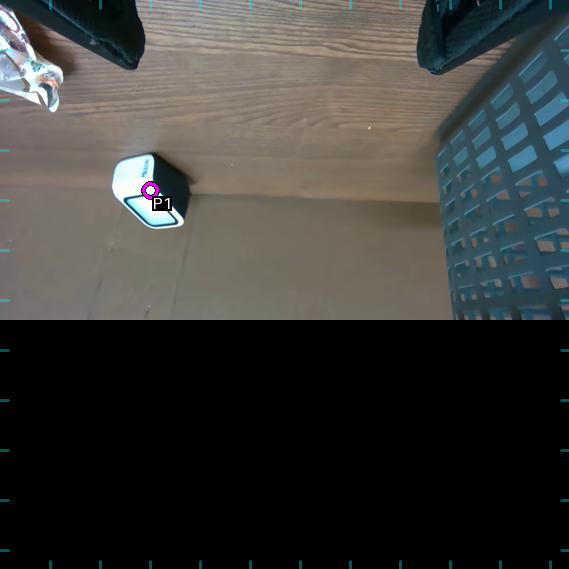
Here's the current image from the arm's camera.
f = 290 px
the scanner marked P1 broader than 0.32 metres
No

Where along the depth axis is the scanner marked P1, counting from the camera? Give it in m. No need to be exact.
About 0.45 metres

